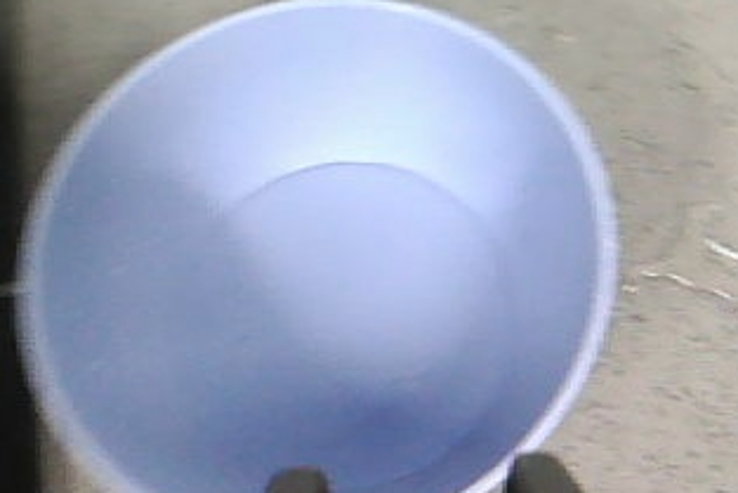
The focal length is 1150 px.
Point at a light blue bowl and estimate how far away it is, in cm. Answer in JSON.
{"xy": [321, 244], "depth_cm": 36.4}
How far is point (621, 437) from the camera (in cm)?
34.2
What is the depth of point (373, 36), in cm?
34.6
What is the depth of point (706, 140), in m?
0.377
